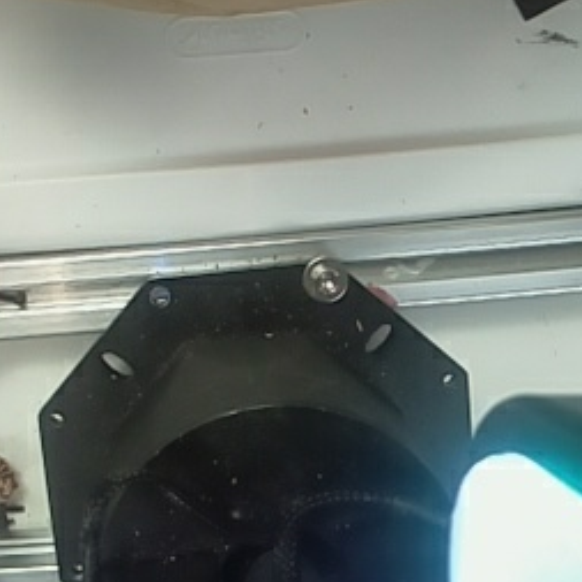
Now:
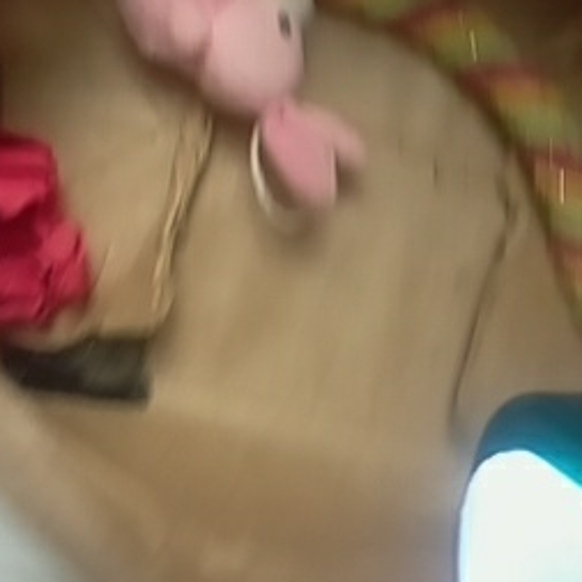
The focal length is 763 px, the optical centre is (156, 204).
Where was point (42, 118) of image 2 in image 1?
out of view
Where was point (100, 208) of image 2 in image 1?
out of view
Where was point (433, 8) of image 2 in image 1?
out of view
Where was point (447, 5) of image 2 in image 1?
out of view
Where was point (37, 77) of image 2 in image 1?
out of view
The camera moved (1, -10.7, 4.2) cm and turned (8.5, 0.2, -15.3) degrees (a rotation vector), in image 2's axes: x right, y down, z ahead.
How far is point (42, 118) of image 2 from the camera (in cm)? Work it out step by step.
Same point in image 1: out of view, so can't triangulate
Estimated depth ≈ 27.1 cm
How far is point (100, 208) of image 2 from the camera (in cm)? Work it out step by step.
Same point in image 1: out of view, so can't triangulate
Estimated depth ≈ 26.7 cm
